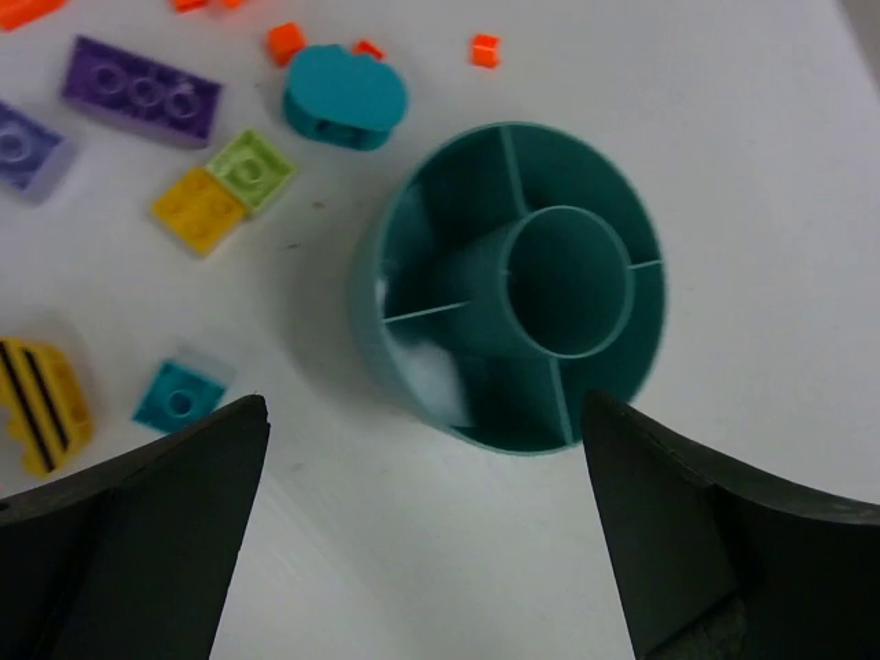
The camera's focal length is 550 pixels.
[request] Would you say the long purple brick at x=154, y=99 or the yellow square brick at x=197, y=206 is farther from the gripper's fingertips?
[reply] long purple brick
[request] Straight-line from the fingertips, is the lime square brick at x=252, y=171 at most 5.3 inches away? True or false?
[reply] False
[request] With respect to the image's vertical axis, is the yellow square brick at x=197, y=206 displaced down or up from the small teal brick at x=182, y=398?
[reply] up
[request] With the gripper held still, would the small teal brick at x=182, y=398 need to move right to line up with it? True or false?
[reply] True
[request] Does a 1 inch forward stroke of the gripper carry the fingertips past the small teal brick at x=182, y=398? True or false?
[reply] False
